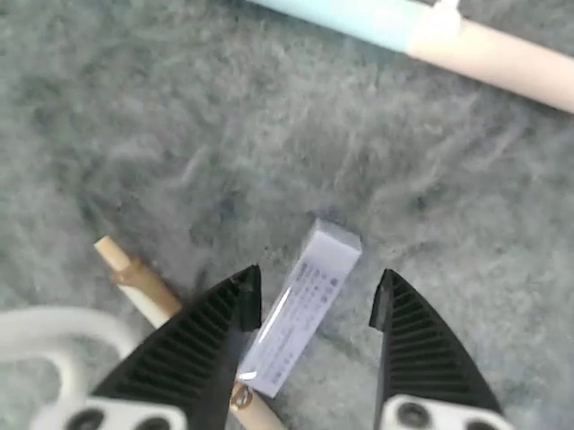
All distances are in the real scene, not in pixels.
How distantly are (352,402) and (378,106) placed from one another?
112 millimetres

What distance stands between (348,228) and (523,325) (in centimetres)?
7.0

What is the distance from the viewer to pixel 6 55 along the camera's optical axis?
0.126 metres

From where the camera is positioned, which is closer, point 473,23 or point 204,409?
point 204,409

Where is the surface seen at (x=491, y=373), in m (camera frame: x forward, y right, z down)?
(0.148, 0.072, 0.058)

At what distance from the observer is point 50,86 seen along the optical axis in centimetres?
12.9

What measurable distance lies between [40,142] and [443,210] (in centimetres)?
13.4

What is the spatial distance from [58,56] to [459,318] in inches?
6.20

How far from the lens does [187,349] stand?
3.79 inches

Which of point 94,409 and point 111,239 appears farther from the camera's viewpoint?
point 111,239

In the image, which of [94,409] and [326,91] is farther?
[326,91]

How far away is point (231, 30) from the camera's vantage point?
0.121m

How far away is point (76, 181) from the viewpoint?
13.8 centimetres

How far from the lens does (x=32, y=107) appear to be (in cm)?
13.1

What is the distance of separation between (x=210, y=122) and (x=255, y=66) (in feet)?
0.073

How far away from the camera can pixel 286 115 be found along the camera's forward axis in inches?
5.00

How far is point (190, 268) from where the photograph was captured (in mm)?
145

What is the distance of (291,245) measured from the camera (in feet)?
0.458

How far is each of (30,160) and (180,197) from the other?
52mm

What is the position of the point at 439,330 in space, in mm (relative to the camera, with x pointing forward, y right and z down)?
(103, 36, 29)

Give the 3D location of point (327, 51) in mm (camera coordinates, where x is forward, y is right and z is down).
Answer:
(121, 10, -49)
